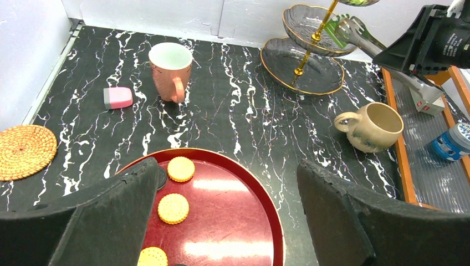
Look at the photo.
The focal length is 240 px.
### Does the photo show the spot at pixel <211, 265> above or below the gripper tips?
The spot at pixel <211, 265> appears below the gripper tips in the photo.

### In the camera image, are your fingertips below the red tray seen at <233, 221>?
No.

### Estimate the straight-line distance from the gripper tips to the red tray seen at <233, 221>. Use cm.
About 28 cm straight-line.

